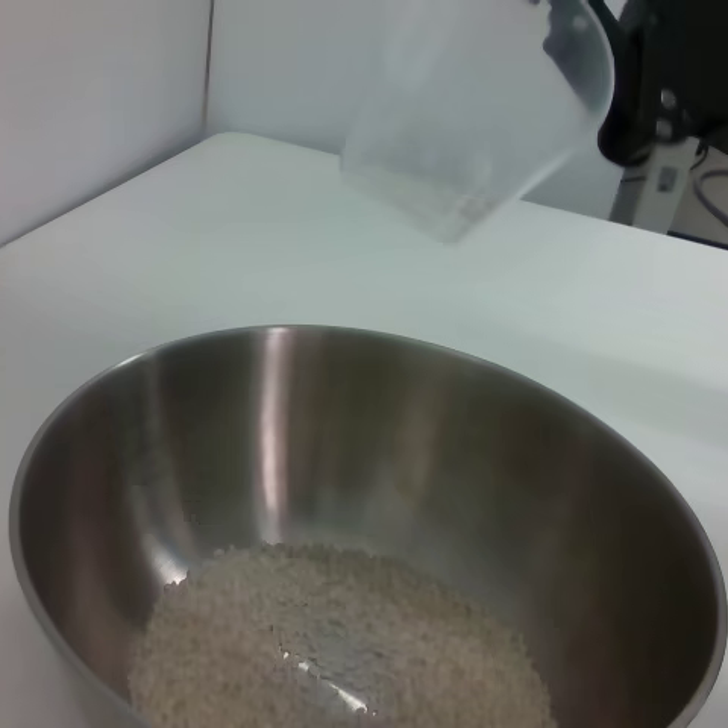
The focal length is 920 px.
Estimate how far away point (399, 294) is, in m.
0.614
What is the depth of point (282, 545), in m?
0.389
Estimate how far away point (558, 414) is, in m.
0.353
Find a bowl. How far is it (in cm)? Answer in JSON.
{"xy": [420, 454], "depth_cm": 38.7}
